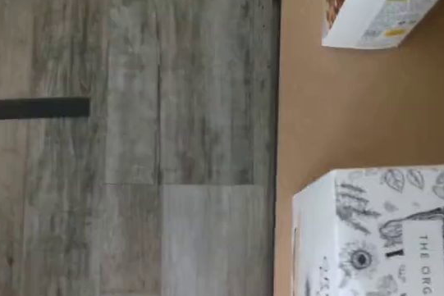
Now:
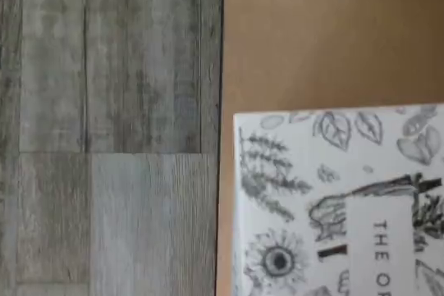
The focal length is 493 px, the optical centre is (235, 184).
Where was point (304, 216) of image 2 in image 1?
[376, 232]
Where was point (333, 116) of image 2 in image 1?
[393, 172]
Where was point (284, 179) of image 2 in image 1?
[363, 210]
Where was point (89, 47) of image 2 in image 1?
[162, 99]
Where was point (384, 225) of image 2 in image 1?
[426, 237]
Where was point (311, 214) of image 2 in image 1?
[381, 230]
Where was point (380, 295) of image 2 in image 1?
[424, 279]
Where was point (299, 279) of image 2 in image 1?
[373, 270]
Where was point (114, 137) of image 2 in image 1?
[181, 171]
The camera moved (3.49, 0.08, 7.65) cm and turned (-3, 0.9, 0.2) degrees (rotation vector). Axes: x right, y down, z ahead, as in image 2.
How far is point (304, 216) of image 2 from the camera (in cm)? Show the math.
Same point in image 1: (376, 232)
Lens distortion: small
Without the rotation = (376, 232) rotated by (3, -0.9, -0.2) degrees = (367, 205)
Shift in x = 367 - 304 = 63 px
Pixels from centre = 367 - 235 = 132 px
Depth = (focal length × move right - pixels from centre × move ahead) / shift = (493 × 3.49 - 132 × 7.65) / 63 = (1720.57 - 1009.8) / 63 = 710.77 / 63 = 11.3 cm
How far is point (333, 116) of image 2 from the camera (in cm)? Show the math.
Same point in image 1: (393, 172)
Lens distortion: small
Without the rotation = (393, 172) rotated by (3, -0.9, -0.2) degrees = (385, 146)
Shift in x = 385 - 333 = 52 px
Pixels from centre = 385 - 235 = 150 px
Depth = (focal length × move right - pixels from centre × move ahead) / shift = (493 × 3.49 - 150 × 7.65) / 52 = (1720.57 - 1147.5) / 52 = 573.07 / 52 = 11.0 cm
